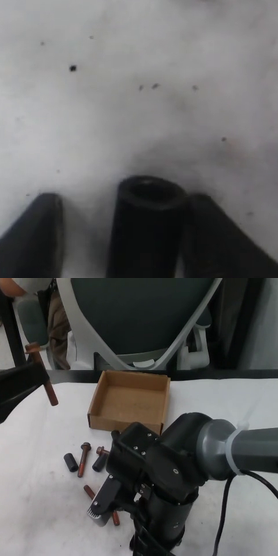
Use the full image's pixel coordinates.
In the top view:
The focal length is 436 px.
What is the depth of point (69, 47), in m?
0.11
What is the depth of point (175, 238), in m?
0.10
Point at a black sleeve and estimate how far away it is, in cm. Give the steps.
Position in the image: (143, 263)
Edge pixels: (108, 247), (177, 257)
Apparent size = sqrt((177 - 108)^2 + (257 - 247)^2) = 70 px
Real size: about 1.7 cm
Depth = focal length * real size / apparent size = 436 * 1.7 / 70 = 10.6 cm
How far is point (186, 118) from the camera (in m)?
0.11
